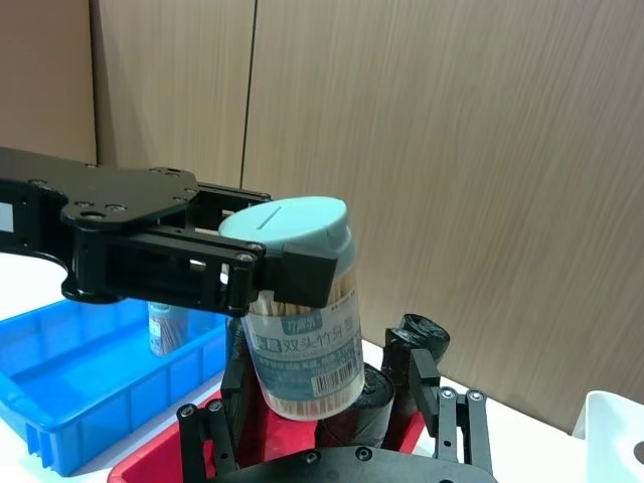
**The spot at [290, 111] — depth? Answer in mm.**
597 mm

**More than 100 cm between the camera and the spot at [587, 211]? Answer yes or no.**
No

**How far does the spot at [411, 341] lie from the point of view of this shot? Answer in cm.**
35.1 cm

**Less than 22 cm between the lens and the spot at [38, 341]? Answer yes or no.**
No

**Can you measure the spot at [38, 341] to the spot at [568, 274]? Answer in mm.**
611 mm

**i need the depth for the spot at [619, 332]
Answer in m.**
0.441 m

